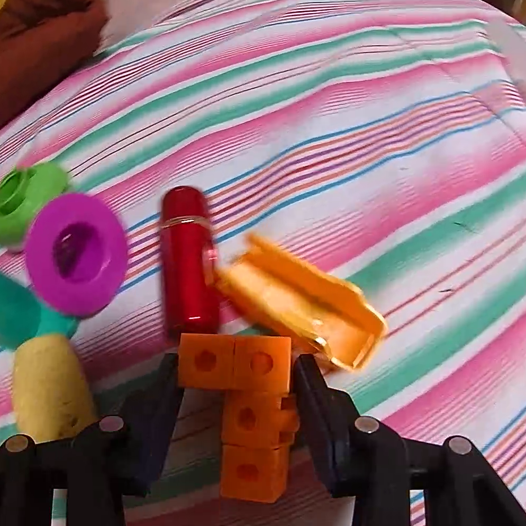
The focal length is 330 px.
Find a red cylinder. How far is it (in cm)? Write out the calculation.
Pixel: (189, 260)
Edge pixels: (160, 266), (216, 260)
Apparent span = √((216 − 160)² + (266 − 260)²) = 56 px
Actual span ≈ 2.4 cm
Distance = focal length × actual span / apparent span = 330 × 2.4 / 56 = 14.1 cm
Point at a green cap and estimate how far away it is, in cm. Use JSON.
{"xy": [20, 202], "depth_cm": 15.3}
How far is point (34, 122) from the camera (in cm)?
23.8
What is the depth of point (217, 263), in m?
0.155
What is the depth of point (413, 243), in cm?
13.9
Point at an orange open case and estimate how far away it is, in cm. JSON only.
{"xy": [302, 302], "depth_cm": 12.7}
